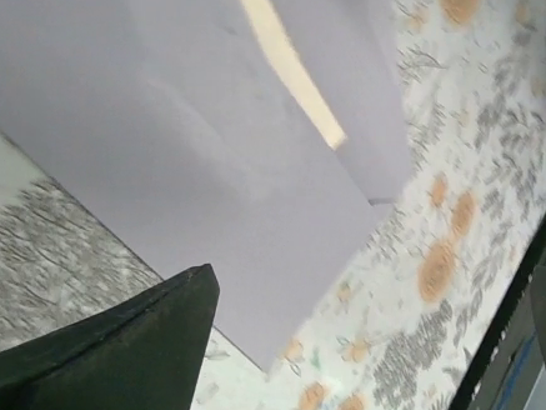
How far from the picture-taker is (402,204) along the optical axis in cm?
29.2

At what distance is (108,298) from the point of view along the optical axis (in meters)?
0.194

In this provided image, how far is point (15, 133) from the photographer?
0.166 metres

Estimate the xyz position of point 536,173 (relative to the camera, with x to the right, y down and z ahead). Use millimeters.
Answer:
(211, -26, 401)

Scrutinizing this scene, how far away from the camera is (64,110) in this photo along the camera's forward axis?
0.172 meters

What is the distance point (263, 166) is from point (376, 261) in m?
0.098

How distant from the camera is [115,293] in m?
0.196

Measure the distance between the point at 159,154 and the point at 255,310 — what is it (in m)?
0.082

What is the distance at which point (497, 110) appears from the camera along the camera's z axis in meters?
0.341

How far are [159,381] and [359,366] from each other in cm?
20.2

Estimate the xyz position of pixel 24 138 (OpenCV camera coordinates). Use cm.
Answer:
(-6.9, -1.9, 16.7)

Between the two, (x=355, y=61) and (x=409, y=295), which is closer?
(x=355, y=61)

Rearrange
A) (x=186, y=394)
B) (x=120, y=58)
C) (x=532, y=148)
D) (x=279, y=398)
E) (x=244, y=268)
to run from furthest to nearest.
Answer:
(x=532, y=148) → (x=279, y=398) → (x=244, y=268) → (x=120, y=58) → (x=186, y=394)

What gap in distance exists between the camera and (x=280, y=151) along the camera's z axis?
22.7 cm

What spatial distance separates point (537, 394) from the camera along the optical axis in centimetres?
51.0

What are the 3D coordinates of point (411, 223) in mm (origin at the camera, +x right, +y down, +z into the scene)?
(80, 10, 302)

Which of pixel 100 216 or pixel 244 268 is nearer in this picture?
pixel 100 216

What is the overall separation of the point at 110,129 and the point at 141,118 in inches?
0.43

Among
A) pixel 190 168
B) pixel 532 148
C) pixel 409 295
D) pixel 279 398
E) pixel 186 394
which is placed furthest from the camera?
pixel 532 148

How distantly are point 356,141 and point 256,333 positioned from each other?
0.099 m

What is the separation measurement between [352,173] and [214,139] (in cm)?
8.0

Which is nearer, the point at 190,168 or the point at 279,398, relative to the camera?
the point at 190,168

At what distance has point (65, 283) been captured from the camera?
18.4 centimetres
